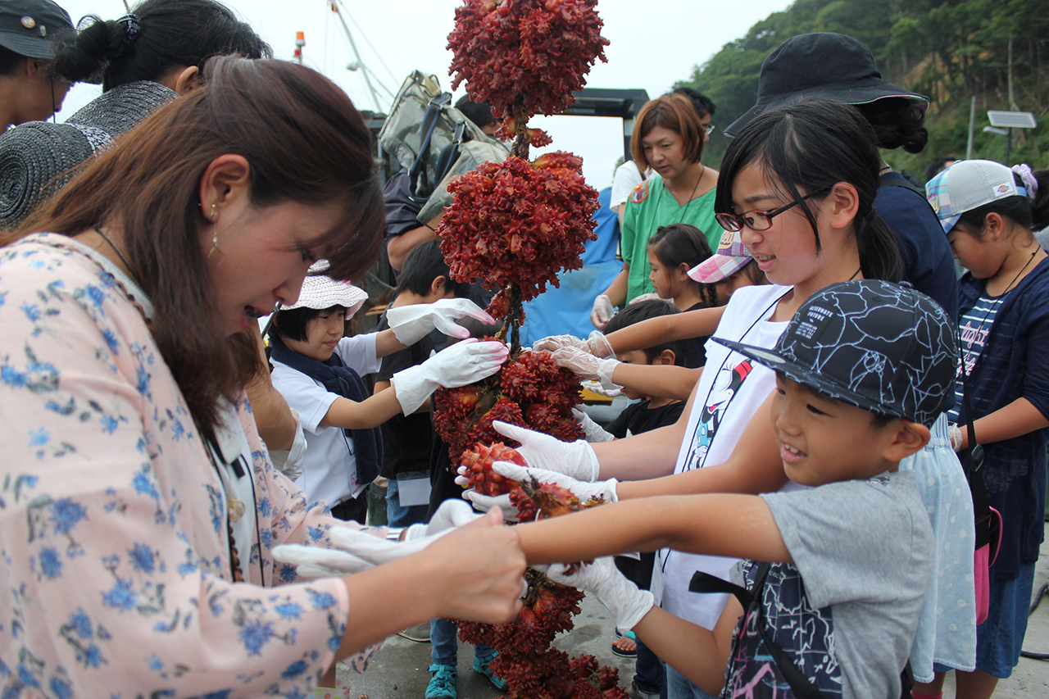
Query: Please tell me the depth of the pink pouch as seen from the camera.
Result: Depth: 118.2 cm.
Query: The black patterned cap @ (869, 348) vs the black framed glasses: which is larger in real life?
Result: In real life, the black patterned cap.
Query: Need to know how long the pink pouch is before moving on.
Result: Around 17.5 cm long.
